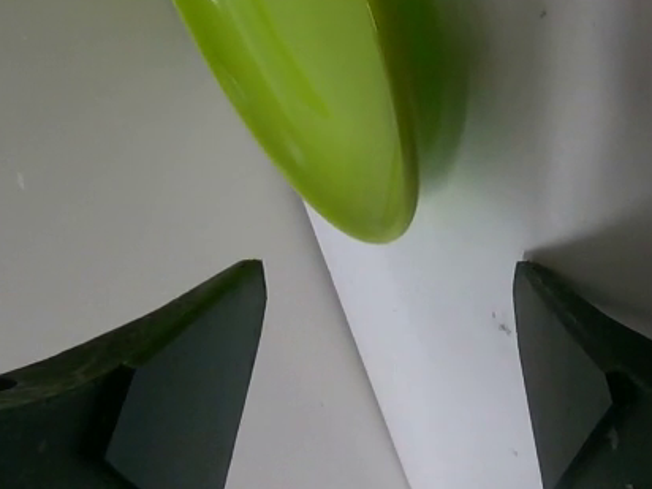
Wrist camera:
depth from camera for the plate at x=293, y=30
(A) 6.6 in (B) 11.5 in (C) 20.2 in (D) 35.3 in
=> A
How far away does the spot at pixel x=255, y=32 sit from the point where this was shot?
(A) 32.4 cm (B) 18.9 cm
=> B
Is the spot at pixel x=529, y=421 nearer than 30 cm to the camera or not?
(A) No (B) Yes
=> B
